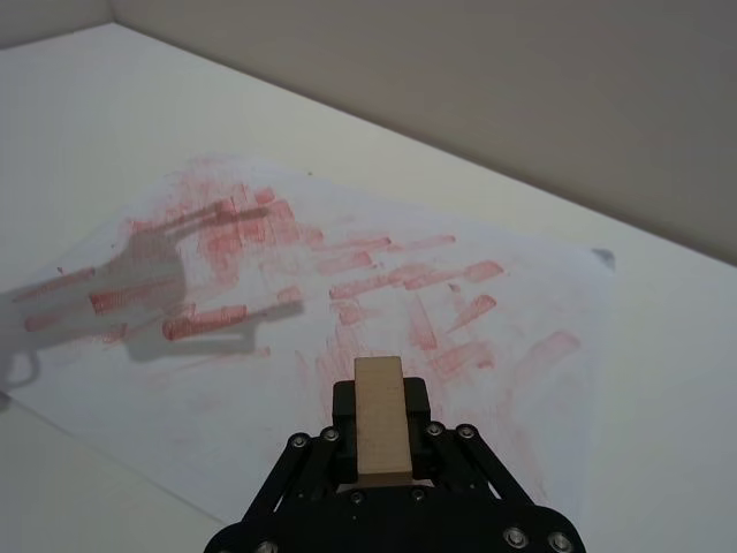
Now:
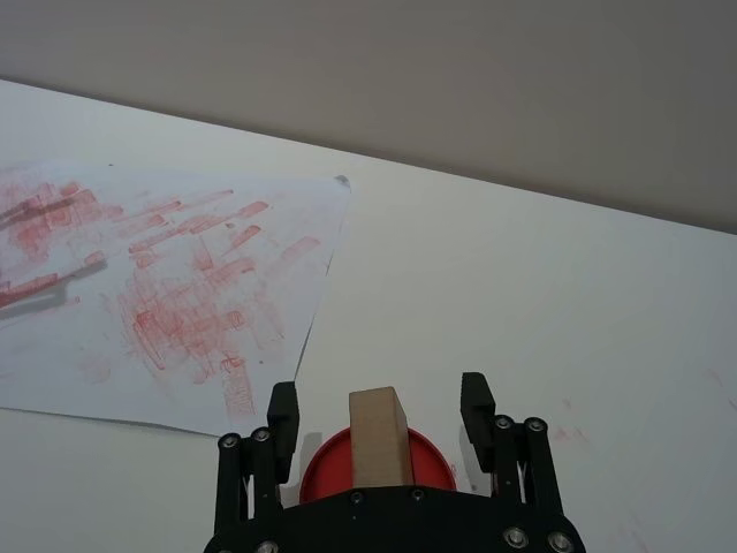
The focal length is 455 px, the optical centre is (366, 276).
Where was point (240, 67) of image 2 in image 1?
[483, 85]
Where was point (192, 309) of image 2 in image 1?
hidden
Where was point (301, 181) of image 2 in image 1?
[544, 244]
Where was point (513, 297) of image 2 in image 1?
out of view
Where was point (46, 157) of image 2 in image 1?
[243, 152]
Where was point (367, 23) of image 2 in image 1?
[711, 56]
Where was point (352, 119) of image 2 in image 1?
[619, 174]
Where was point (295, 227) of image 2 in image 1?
[543, 312]
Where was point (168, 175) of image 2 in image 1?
[376, 201]
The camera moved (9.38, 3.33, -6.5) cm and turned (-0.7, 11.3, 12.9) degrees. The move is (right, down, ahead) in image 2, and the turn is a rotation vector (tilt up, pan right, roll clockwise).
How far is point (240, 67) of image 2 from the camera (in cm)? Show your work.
In image 1: (483, 85)
Lens distortion: small
With the camera's turn undone = (483, 85) rotated by (0.7, -11.3, -12.9) degrees = (347, 72)
Shift in x = 347 − 240 = 107 px
Pixels from centre = 347 − 366 = -19 px
Depth = (focal length × move right − pixels from centre × move ahead) / shift = (455 × 9.38 − (-19) × (-6.5)) / 107 = (4267.9 − 123.5) / 107 = 4144.4 / 107 = 38.7 cm
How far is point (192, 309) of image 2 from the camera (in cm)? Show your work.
In image 1: hidden, so can't triangulate
Depth by eye ≈ 26.3 cm
